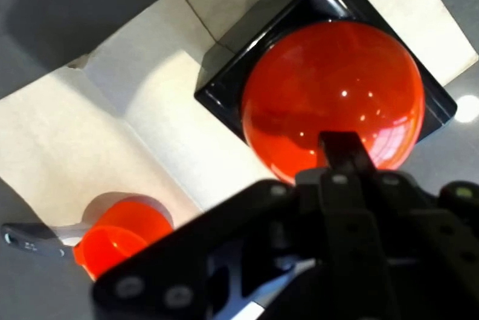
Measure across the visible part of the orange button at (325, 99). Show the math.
Actual size ≈ 8.2 cm
Opposite edges: (241, 111), (422, 86)
Apparent size = √((422 - 241)² + (111 - 86)²) = 183 px
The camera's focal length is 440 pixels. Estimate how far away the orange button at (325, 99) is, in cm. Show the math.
Depth = focal length × actual size / apparent size = 440 × 8.2 / 183 = 19.7 cm
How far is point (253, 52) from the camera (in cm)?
21.3
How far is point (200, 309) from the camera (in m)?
0.087
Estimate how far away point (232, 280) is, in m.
0.105
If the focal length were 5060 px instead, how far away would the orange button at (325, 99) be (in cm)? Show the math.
Depth = focal length × actual size / apparent size = 5060 × 8.2 / 183 = 226.7 cm
